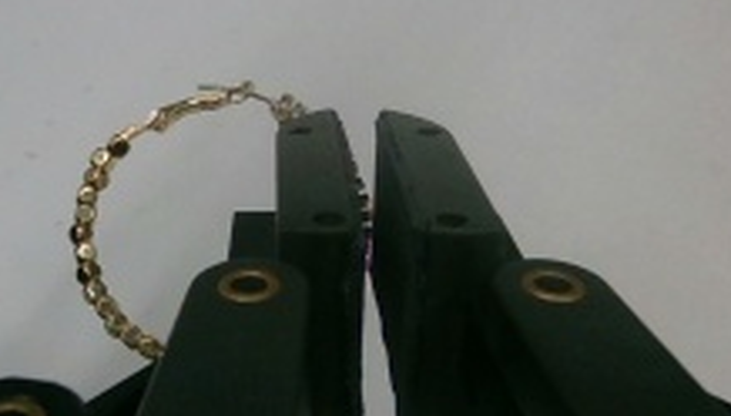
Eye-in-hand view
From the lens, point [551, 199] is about 19 centimetres away.
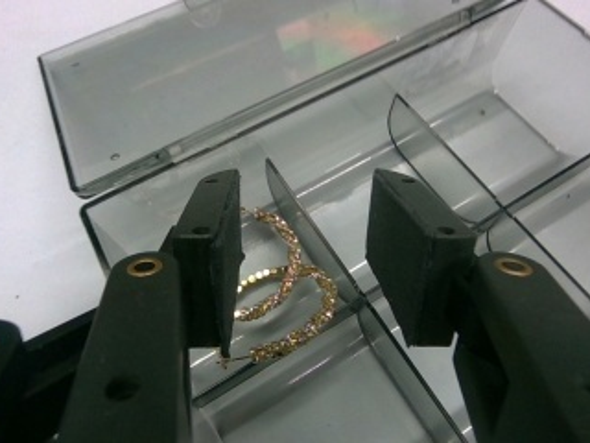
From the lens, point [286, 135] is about 17 centimetres away.
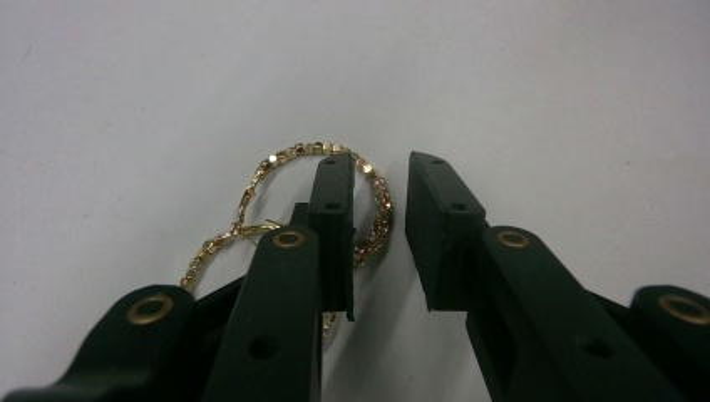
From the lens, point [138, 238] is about 11 centimetres away.
